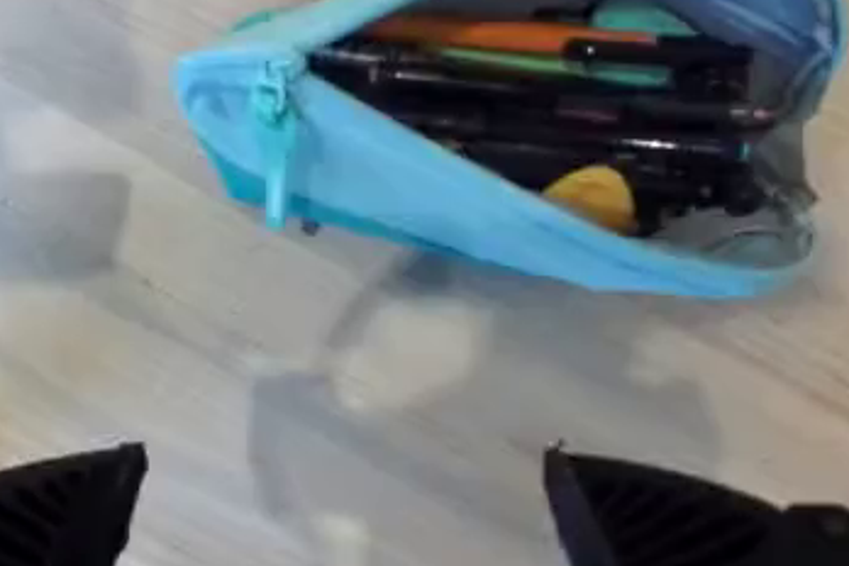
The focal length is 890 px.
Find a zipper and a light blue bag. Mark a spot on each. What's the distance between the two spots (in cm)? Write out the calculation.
Zipper: at (272, 106), depth ≈ 28.6 cm
Light blue bag: at (315, 157), depth ≈ 31.4 cm
Offset across the image ≈ 1.6 cm
Depth offset = 31.4 - 28.6 = 2.8 cm
Straight-line distance = √(offset across the image² + depth offset²) = √(1.6² + 2.8²) = 3.2 cm
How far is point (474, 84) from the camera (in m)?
0.326
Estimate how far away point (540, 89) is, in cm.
32.8
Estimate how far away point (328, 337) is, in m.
0.388
